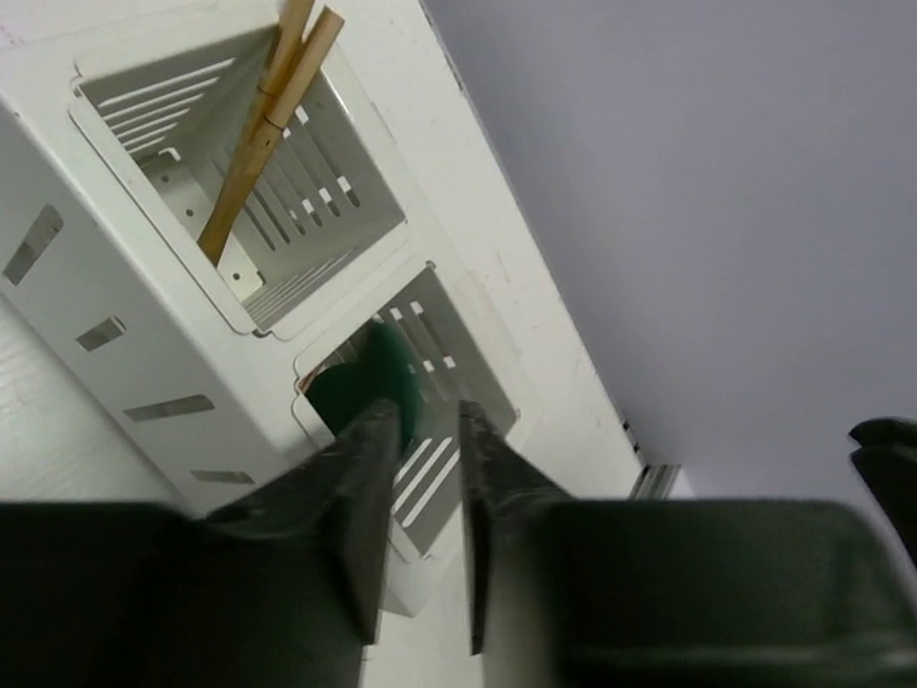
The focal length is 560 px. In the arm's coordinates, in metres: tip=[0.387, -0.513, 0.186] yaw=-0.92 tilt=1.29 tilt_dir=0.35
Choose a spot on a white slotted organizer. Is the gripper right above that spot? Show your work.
White slotted organizer: at (195, 354)
Where the gripper would land: (390, 418)
Error right in the picture ~ -0.048 m
Error up in the picture ~ 0.014 m
Picture right, in the arm's axes = (cos(yaw), sin(yaw)) = (cos(-0.92), sin(-0.92)) = (0.606, -0.796)
Picture up, in the arm's axes = (-sin(yaw), cos(yaw)) = (0.796, 0.606)
Move = error right * picture right + error up * picture up = -0.048 * (0.606, -0.796) + 0.014 * (0.796, 0.606) = (-0.018, 0.047) m
New position = tip + move = (0.387, -0.513) + (-0.018, 0.047) = (0.369, -0.466) m
Distance to move = sqrt((-0.018)**2 + 0.047**2) = 0.050 m
Lined up (within 0.02 m)? 0.050 >= 0.02, so no
